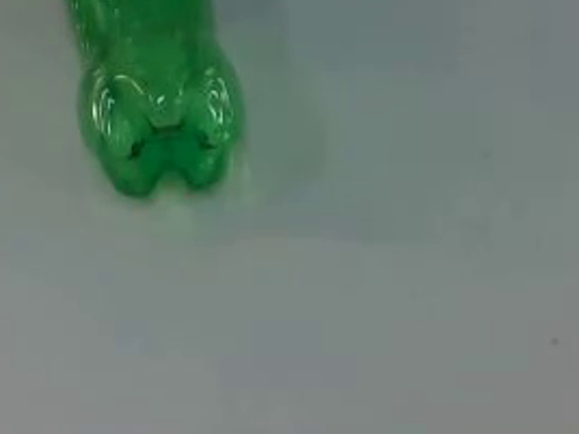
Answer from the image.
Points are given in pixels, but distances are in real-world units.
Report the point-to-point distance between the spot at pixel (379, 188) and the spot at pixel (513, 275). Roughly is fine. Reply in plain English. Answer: The Euclidean distance from the spot at pixel (379, 188) to the spot at pixel (513, 275) measures 6 centimeters.
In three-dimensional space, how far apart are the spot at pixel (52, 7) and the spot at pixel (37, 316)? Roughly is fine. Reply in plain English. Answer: Measured point to point, the spot at pixel (52, 7) and the spot at pixel (37, 316) are 16 centimeters apart.
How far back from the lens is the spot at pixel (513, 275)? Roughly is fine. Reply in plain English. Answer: The distance from the camera to the spot at pixel (513, 275) comes out to 48 centimeters.
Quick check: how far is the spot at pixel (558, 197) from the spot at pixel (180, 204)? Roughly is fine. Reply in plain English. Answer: Taking depth into account, the spot at pixel (558, 197) and the spot at pixel (180, 204) are 14 centimeters apart.
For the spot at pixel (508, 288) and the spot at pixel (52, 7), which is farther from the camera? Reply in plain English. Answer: Between the spot at pixel (508, 288) and the spot at pixel (52, 7), the one lying at greater depth is the spot at pixel (52, 7).
